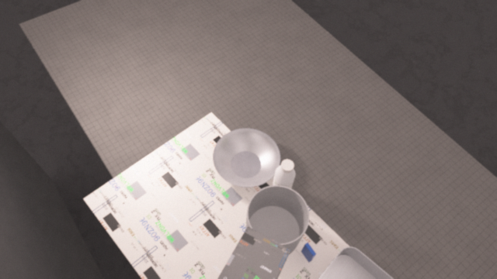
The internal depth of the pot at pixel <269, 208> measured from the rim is 11.6 centimeters.
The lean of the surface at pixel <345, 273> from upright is 90°.
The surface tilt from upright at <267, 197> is 1°.
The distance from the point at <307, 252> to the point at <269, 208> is 15.0 centimeters.
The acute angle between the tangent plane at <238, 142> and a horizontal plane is 39°.
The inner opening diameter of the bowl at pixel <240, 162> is 17.7 centimeters.
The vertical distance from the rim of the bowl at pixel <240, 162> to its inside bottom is 4.5 centimeters.
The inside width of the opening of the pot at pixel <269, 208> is 13.6 centimeters.
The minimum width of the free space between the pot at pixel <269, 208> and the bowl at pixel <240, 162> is 3.9 centimeters.
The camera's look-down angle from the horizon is 58°.
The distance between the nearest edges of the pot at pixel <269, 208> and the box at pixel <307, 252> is 1.3 centimeters.
